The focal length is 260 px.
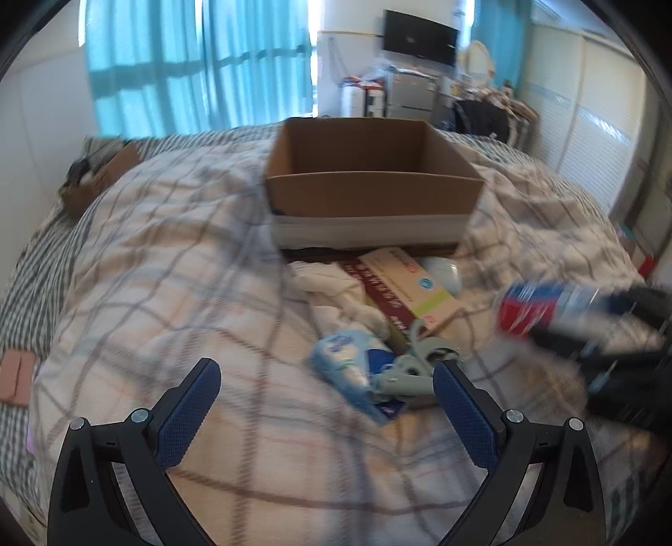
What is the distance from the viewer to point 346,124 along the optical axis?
320 mm

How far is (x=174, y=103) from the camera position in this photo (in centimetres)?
108.1

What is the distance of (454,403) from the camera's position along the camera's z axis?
0.082m

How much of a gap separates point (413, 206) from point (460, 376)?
0.182 m

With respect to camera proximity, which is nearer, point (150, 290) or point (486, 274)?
point (150, 290)

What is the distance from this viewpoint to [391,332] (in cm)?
20.6

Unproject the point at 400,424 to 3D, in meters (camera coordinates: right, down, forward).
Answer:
(0.053, 0.098, 0.162)

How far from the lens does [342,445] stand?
11.8cm

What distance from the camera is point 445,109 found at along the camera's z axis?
170.5 centimetres

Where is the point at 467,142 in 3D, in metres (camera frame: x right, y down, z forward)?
(0.384, -0.396, 0.546)

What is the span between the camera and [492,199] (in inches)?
12.53

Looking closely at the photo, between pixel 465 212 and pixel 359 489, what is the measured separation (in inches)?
10.25

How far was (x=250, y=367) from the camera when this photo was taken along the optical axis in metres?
0.142

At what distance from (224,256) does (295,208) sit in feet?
0.285

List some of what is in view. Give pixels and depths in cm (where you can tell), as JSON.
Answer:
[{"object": "smaller cardboard box", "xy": [101, 177]}, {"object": "open cardboard box", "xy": [370, 193], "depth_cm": 21.5}, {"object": "medicine carton", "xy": [412, 286], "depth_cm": 23.5}, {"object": "grey-green clip", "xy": [412, 366], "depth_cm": 16.5}, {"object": "white cloth", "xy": [328, 286], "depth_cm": 21.9}, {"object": "small white case", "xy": [441, 271], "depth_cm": 26.2}]

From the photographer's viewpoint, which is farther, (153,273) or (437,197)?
(437,197)

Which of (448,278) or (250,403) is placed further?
(448,278)

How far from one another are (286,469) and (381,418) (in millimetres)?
74
